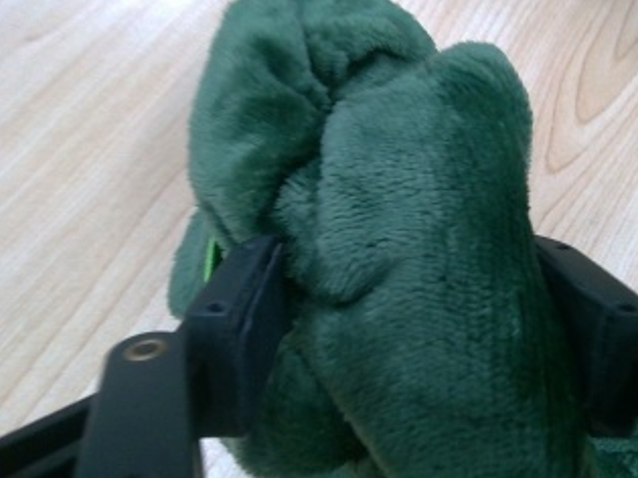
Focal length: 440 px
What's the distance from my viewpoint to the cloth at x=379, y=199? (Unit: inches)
Depth: 2.9in.
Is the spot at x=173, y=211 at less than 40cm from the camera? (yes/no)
Yes
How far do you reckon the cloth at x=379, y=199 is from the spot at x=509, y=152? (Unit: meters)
About 0.023m, straight-line.
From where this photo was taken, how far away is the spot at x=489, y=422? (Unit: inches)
About 2.5in.
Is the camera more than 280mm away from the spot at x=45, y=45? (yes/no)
No
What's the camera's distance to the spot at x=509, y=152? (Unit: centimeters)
Somewhere near 7.1cm.
